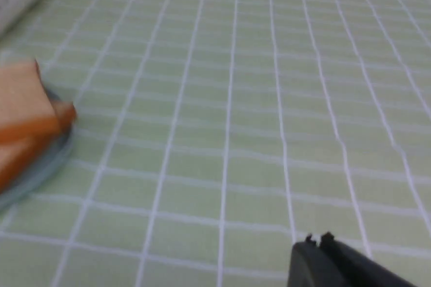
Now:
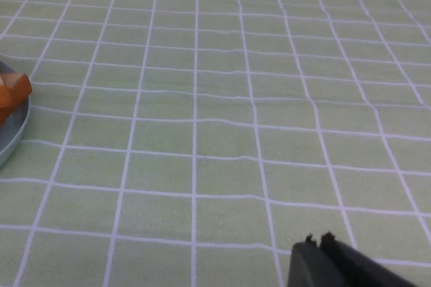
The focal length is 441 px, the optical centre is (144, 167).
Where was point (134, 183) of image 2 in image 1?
[166, 208]
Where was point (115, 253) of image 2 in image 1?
[144, 272]
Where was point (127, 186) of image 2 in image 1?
[158, 210]
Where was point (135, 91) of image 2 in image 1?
[171, 123]
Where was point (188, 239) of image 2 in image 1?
[215, 263]
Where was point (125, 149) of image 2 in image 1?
[158, 175]
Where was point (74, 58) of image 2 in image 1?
[115, 88]
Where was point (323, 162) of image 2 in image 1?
[349, 200]
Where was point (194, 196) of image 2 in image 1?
[222, 222]
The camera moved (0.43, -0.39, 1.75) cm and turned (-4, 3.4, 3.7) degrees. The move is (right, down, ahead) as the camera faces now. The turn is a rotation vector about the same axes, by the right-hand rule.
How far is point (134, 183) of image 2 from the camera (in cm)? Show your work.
In image 1: (166, 208)
Lens distortion: small
Without the rotation = (166, 208) rotated by (4, -3.4, -3.7) degrees = (141, 176)
Shift in x = 141 - 134 = 7 px, too small to triangulate
Depth by eye ≈ 29.2 cm
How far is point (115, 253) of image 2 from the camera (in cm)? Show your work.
In image 1: (144, 272)
Lens distortion: small
Without the rotation = (144, 272) rotated by (4, -3.4, -3.7) degrees = (124, 241)
Shift in y = 241 - 253 = -12 px
Pixels from centre = 241 - 167 = 74 px
Depth = (focal length · move down - pixels from centre · move ahead) / shift = (441 · (-0.39) - 74 · 1.75) / (-12) = (-171.99 - 129.5) / (-12) = -301.49 / (-12) = 25.1 cm
